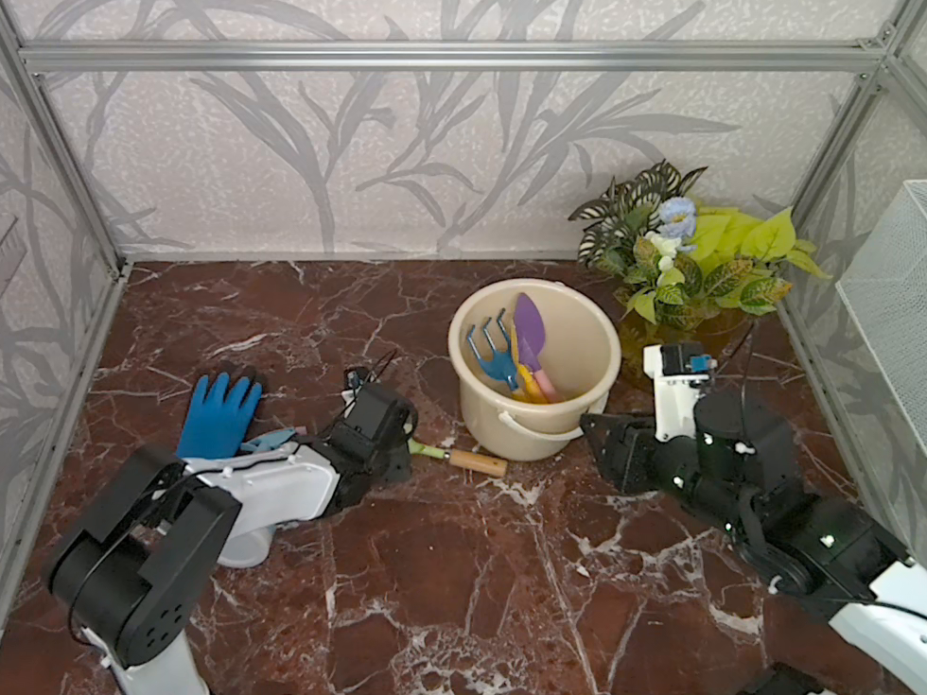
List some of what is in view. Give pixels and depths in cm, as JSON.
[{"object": "potted green plant", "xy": [686, 266], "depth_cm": 92.2}]
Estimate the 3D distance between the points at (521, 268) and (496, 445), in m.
0.370
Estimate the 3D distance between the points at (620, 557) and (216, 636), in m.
0.510
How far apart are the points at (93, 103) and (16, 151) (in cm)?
12.8
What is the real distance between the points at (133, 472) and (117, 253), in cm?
83.5
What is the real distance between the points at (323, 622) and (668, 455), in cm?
46.6
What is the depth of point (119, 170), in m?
1.129
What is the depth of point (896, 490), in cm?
98.0
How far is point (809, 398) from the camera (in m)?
1.054
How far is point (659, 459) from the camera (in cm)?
64.2
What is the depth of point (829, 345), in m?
1.139
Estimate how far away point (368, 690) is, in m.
0.794
